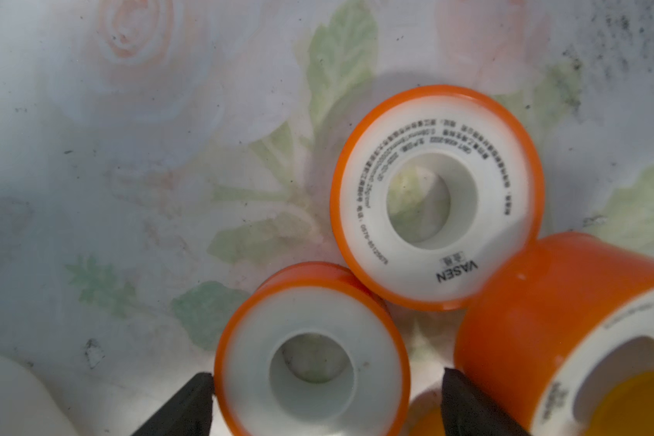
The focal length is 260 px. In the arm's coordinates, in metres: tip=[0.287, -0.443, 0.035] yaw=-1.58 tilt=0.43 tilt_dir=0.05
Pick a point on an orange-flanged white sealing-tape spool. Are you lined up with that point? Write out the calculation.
Orange-flanged white sealing-tape spool: at (313, 307)
Where the gripper would land: (327, 348)
Error right in the picture ≈ -0.004 m
Error up in the picture ≈ 0.025 m
Picture right, in the arm's axes = (cos(yaw), sin(yaw)) = (cos(-1.58), sin(-1.58)) = (-0.009, -1.000)
Picture up, in the arm's axes = (-sin(yaw), cos(yaw)) = (1.000, -0.009)
Move = error right * picture right + error up * picture up = -0.004 * (-0.009, -1.000) + 0.025 * (1.000, -0.009) = (0.025, 0.004) m
Target = tip + move = (0.287, -0.443) + (0.025, 0.004) = (0.312, -0.439) m
Distance to move = sqrt(0.025^2 + 0.004^2) = 0.025 m
Lined up (within 0.02 m)? 0.025 >= 0.02, so no
